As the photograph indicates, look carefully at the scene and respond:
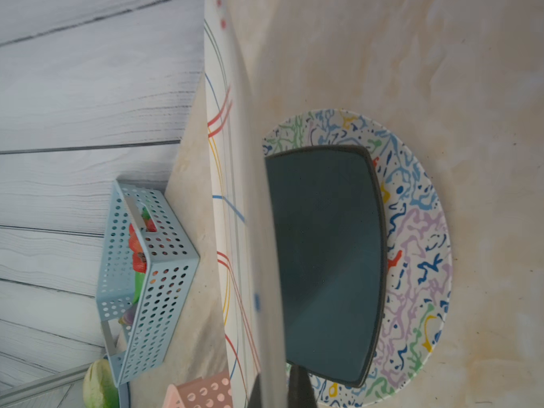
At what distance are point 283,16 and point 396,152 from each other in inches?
7.49

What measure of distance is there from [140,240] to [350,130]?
306mm

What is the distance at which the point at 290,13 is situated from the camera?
28.6 centimetres

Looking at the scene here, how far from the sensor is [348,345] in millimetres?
211

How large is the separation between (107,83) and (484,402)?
1.598 ft

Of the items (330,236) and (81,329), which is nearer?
(330,236)

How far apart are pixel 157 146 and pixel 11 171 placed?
0.200m

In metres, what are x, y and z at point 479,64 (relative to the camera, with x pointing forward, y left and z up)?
(0.171, -0.128, 0.079)

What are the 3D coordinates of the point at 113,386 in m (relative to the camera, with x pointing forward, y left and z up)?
(0.668, 0.411, -0.441)

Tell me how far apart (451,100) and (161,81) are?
365 mm

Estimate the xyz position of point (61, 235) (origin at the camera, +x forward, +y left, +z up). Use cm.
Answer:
(48.8, 38.5, -5.4)

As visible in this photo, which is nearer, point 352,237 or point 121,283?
point 352,237

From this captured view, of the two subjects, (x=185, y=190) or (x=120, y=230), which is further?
(x=120, y=230)

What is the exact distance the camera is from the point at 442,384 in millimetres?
176

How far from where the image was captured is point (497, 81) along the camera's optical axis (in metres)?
0.165

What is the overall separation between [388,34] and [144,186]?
1.430ft

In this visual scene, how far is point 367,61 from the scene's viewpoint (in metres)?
0.224

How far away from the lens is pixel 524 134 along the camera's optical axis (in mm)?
155

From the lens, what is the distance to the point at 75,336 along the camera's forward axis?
26.10 inches

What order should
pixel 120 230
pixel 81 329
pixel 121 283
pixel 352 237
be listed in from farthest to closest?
pixel 81 329, pixel 121 283, pixel 120 230, pixel 352 237

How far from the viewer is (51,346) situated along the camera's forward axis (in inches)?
25.14

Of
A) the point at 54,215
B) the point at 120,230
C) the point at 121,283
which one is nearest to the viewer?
the point at 54,215

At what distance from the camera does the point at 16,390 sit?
2.117 feet
